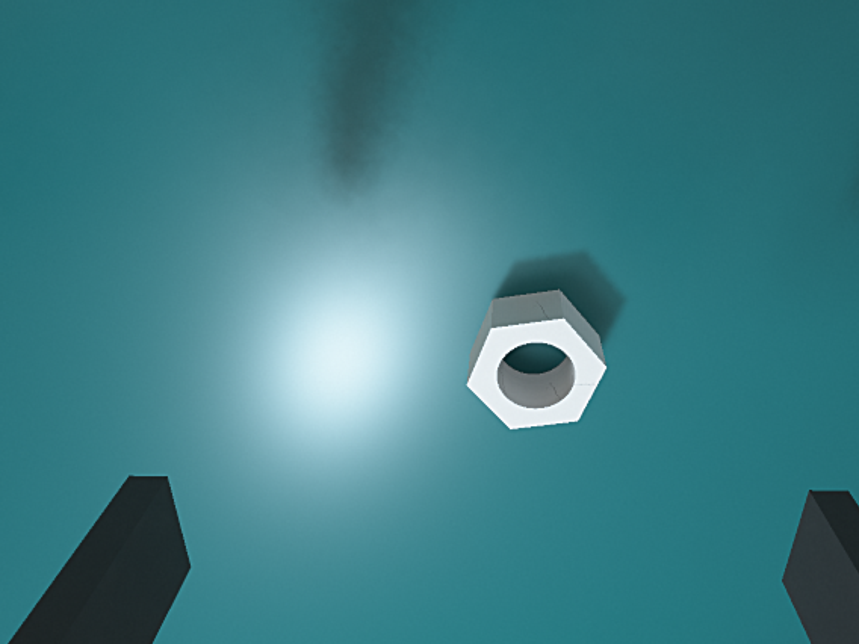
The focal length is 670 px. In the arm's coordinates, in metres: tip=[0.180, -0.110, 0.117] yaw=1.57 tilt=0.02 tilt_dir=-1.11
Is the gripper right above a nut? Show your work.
Nut: at (536, 390)
Going straight down, the gripper lands at: (492, 364)
Error right in the picture ≈ 0.010 m
Error up in the picture ≈ -0.011 m
Picture right, in the arm's axes = (cos(yaw), sin(yaw)) = (cos(1.57), sin(1.57)) = (0.001, 1.000)
Picture up, in the arm's axes = (-sin(yaw), cos(yaw)) = (-1.000, 0.001)
Move = error right * picture right + error up * picture up = 0.010 * (0.001, 1.000) + (-0.011) * (-1.000, 0.001) = (0.011, 0.010) m
Target = tip + move = (0.180, -0.110) + (0.011, 0.010) = (0.191, -0.100) m
Distance to move = sqrt(0.011^2 + 0.010^2) = 0.015 m
Lined up (within 0.02 m)? 0.015 < 0.02, so yes
